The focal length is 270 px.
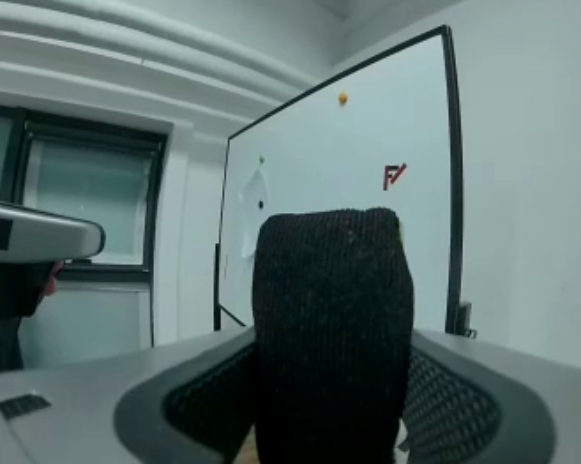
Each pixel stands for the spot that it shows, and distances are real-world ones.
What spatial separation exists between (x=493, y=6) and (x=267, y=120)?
131.1 cm

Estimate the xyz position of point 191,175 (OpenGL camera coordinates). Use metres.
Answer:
(-0.594, 0.324, -1.541)

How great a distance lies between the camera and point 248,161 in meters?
1.174

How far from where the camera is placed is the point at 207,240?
5.290ft

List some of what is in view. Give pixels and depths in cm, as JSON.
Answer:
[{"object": "whiteboard", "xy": [343, 180], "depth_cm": 66.8}, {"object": "black felt eraser", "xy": [329, 350], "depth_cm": 9.2}]

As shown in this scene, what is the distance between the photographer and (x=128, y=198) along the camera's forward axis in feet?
5.312

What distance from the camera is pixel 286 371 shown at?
0.099 m

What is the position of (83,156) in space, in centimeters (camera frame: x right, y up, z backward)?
(-129.9, 42.6, -143.6)

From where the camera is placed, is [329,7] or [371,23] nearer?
[371,23]

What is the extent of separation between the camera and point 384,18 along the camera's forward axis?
1514 mm

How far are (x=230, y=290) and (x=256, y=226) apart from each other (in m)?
0.407

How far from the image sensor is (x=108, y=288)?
1587 millimetres

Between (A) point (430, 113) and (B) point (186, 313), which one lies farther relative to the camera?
(B) point (186, 313)

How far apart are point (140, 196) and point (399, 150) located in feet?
5.474

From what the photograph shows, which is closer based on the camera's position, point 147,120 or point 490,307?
point 490,307

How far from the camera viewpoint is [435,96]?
0.445m

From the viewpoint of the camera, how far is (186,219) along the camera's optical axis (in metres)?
1.540

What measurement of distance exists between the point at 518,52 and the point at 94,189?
2.416m
